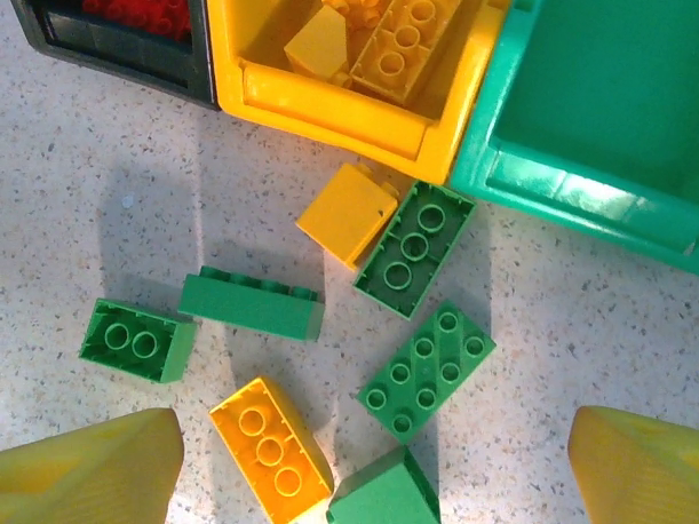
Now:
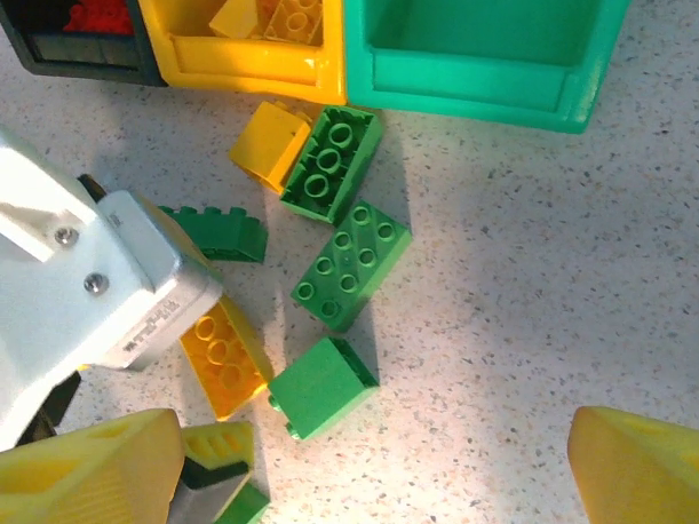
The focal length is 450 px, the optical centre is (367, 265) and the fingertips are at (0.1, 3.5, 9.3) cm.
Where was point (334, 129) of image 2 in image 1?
[424, 210]
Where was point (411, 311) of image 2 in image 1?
[480, 424]
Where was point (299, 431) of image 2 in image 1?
out of view
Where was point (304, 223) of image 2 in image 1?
[370, 303]
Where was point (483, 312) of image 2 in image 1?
[558, 438]
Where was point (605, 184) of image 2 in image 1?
out of view
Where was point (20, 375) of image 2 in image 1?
out of view
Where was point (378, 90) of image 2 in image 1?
[489, 185]
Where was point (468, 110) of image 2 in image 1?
[584, 226]
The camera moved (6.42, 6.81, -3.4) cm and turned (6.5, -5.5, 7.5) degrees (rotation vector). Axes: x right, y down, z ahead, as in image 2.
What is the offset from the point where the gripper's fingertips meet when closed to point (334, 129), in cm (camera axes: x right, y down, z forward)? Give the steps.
Same point in image 1: (424, 210)
Lens distortion: small
With the camera's turn undone = (424, 210) rotated by (-6.5, 5.5, -7.5) degrees = (463, 251)
Parallax in x = 463 - 334 = 129 px
Pixels from centre = 463 - 367 = 96 px
Depth = (focal length · move right - pixels from centre · move ahead) / parallax = (450 · 6.42 - 96 · (-3.4)) / 129 = (2889 - (-326.4)) / 129 = 3215.4 / 129 = 24.9 cm
Right of the camera = (x - centre x) · depth / focal length = (334 - 367) · 24.9 / 450 = -1.8 cm
Down from the camera = (y - centre y) · depth / focal length = (129 - 265) · 24.9 / 450 = -7.5 cm
Offset = (right, down, depth) - fingertips = (-1.8, -7.5, 24.9) - (0.1, 3.5, 9.3) = (-1.9, -11.0, 15.6) cm
Between the fingers? no
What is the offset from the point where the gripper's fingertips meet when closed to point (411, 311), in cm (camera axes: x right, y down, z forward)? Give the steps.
Same point in image 1: (480, 424)
Lens distortion: small
With the camera's turn undone = (480, 424) rotated by (-6.5, 5.5, -7.5) degrees = (559, 470)
Parallax in y = 470 - 311 = 159 px
Pixels from centre = 470 - 265 = 205 px
Depth = (focal length · move down - pixels from centre · move ahead) / parallax = (450 · 6.81 - 205 · (-3.4)) / 159 = (3064.5 - (-697)) / 159 = 3761.5 / 159 = 23.7 cm
Right of the camera = (x - centre x) · depth / focal length = (411 - 367) · 23.7 / 450 = 2.3 cm
Down from the camera = (y - centre y) · depth / focal length = (311 - 265) · 23.7 / 450 = 2.4 cm
Offset = (right, down, depth) - fingertips = (2.3, 2.4, 23.7) - (0.1, 3.5, 9.3) = (2.2, -1.1, 14.4) cm
Between the fingers? no
